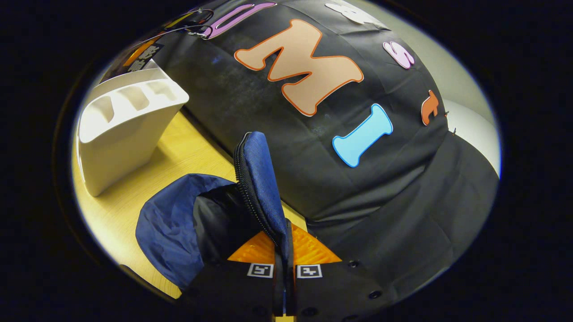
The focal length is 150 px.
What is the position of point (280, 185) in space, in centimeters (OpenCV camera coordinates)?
(-2.6, 10.4, 61.4)

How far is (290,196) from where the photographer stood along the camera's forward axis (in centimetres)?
64.3

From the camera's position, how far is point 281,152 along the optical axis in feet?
1.744

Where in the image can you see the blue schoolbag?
(174, 228)

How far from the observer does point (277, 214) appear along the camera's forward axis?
103mm

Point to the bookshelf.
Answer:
(121, 134)

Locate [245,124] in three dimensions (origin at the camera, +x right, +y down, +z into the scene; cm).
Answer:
(-15.0, -16.5, 48.6)

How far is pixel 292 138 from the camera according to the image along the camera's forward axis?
0.503 metres

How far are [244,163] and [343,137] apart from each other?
48.1 centimetres

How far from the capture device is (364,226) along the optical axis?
2.145ft

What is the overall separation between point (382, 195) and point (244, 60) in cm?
91.3

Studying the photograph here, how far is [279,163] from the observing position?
553mm

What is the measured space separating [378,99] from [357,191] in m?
0.481

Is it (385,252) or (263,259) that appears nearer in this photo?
(263,259)

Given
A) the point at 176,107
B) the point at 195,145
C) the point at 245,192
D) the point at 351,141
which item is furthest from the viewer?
the point at 351,141

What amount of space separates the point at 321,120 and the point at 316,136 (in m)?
0.071

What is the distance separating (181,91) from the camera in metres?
0.196

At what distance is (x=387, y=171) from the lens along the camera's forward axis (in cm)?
56.8

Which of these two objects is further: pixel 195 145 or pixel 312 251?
pixel 195 145
